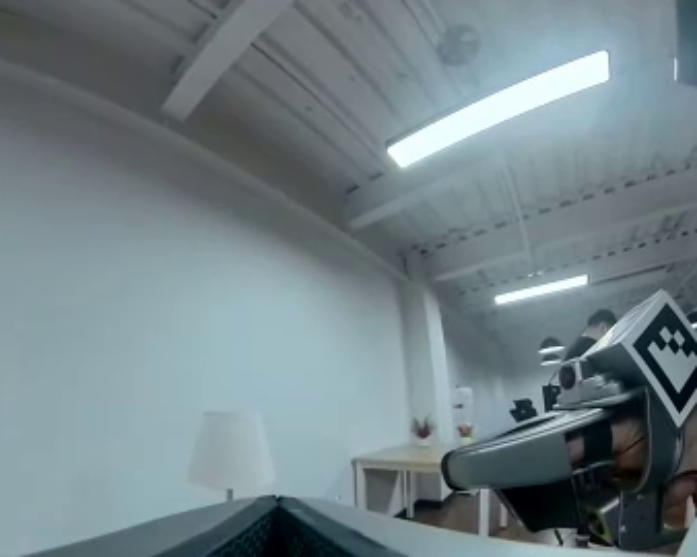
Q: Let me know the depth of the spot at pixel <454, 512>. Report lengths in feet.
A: 8.7
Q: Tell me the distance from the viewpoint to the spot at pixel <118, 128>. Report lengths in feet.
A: 4.2
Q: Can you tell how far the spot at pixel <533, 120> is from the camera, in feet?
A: 6.2
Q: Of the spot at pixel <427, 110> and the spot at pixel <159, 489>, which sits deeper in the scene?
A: spot at pixel <427, 110>
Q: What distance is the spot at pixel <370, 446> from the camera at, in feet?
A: 7.6
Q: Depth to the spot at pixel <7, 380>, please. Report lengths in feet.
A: 2.1
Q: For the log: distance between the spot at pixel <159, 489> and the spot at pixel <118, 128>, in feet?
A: 5.9
